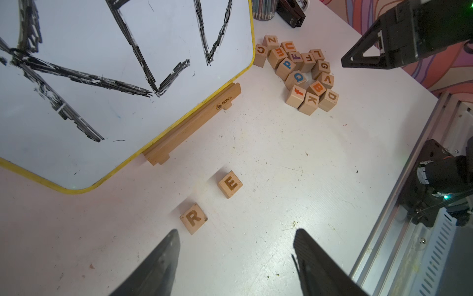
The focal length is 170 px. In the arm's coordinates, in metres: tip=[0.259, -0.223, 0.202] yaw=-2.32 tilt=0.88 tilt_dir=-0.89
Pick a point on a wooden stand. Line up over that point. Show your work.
Wooden stand: at (156, 153)
Spot straight below the gripper: (217, 227)
Gap right in the picture ≈ -0.094 m
Gap up in the picture ≈ 0.093 m
Picture right, in the arm's axes = (cos(yaw), sin(yaw)) = (cos(-2.32), sin(-2.32)) = (-0.681, -0.732)
Picture up, in the arm's axes = (-sin(yaw), cos(yaw)) = (0.732, -0.681)
Move = gap right * picture right + gap up * picture up = -0.094 * (-0.681, -0.732) + 0.093 * (0.732, -0.681) = (0.132, 0.005) m
New position = tip + move = (0.259, -0.223) + (0.132, 0.005) = (0.391, -0.218) m
Length of the move = sqrt(0.132^2 + 0.005^2) = 0.132 m
Lined up before the move (within 0.02 m)? 0.132 >= 0.02, so no
